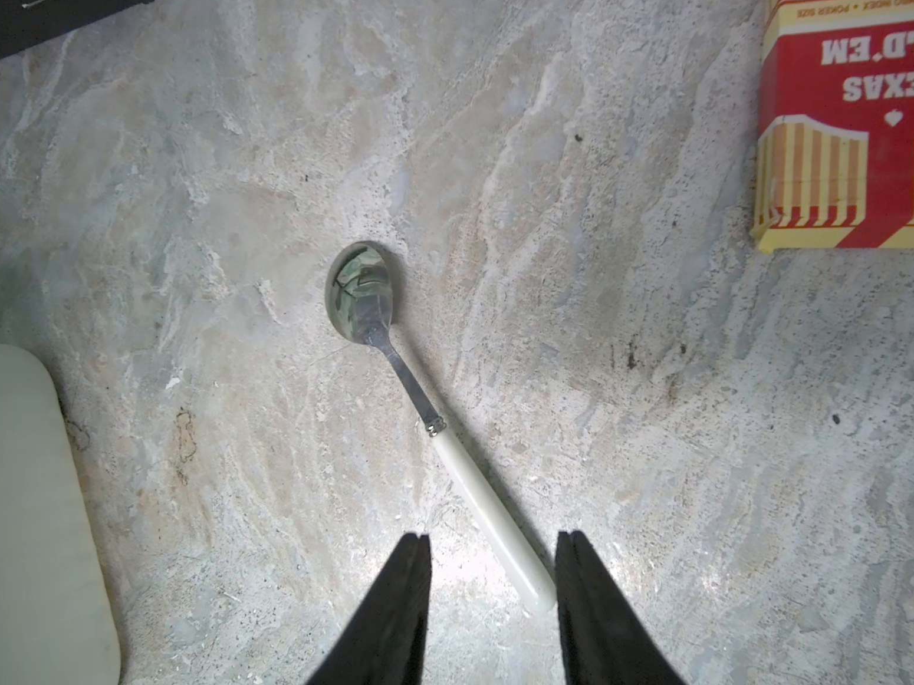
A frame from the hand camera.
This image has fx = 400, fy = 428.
Question: How much more must the gripper move forward for its fingers to be level with the spoon at column 358, row 283? [inches]
Answer: 4.4 in

Question: Report the horizontal and vertical correction that brings the gripper in line with the storage box at column 893, row 128. [inches]
Answer: Right: 5.0 in, then up: 3.3 in

Question: Estimate the sideways and vertical offset of the spoon at column 358, row 283 from the gripper's line of sight. [inches]
Answer: Left: 2.4 in, then up: 0.8 in

Question: Tell me how much farther the gripper must advance to line up with the storage box at column 893, row 128. [inches]
Answer: 2.9 in

